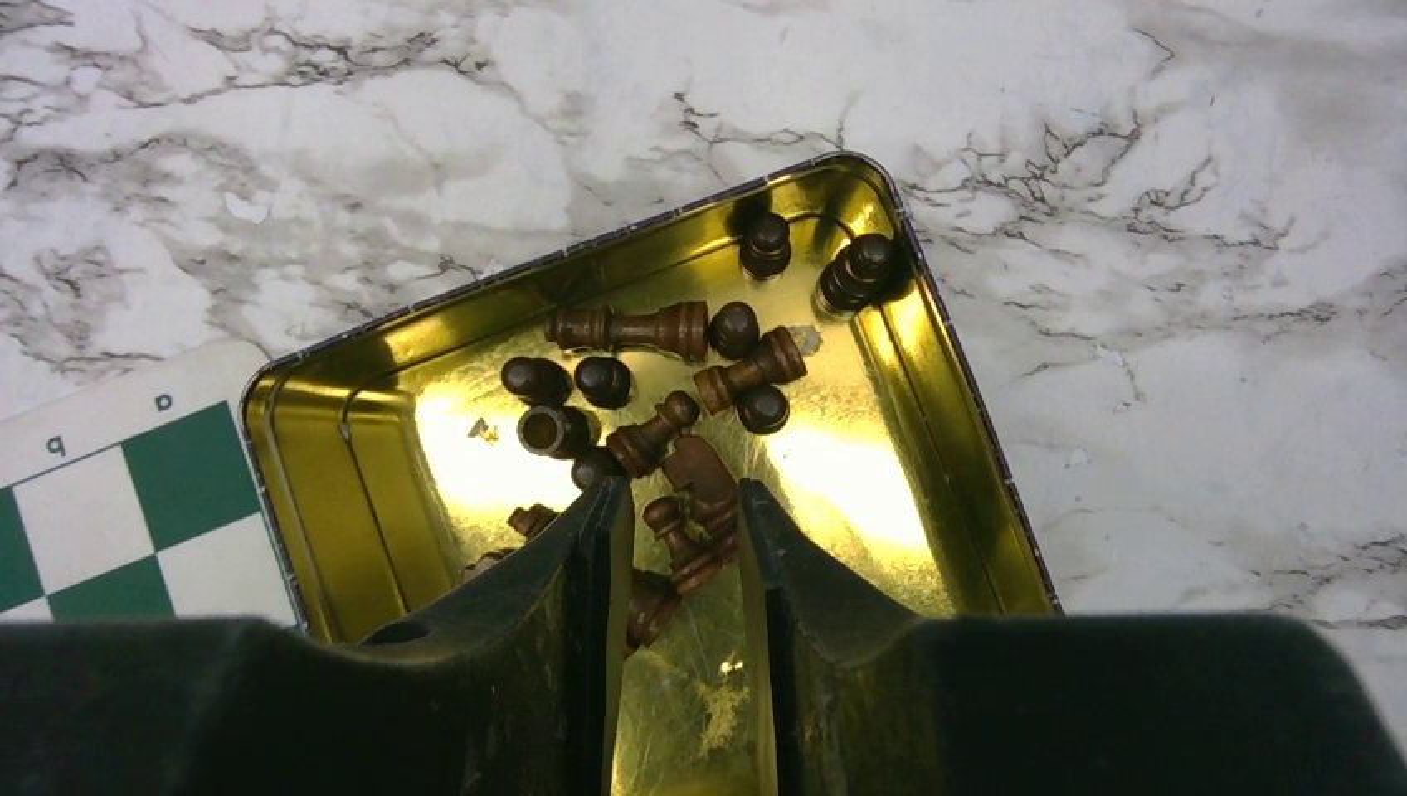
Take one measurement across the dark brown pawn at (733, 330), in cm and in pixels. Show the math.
Physical span ~ 1.6 cm
Endpoints: (716, 349), (753, 311)
Span in the image = sqrt((753 - 716)**2 + (349 - 311)**2) = 53 px
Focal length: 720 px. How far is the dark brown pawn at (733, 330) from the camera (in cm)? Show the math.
Depth = focal length * physical span / span in the image = 720 * 1.6 / 53 = 21.7 cm
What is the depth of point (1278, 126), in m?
0.23
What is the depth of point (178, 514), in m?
0.23
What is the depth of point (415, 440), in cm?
22.5
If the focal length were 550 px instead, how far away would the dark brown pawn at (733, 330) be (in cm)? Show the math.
Depth = focal length * physical span / span in the image = 550 * 1.6 / 53 = 16.6 cm
